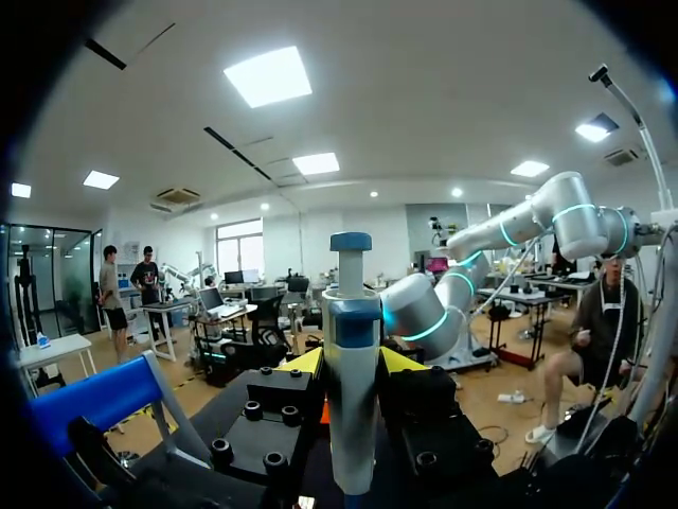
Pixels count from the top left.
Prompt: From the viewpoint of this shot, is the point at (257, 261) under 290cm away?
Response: no

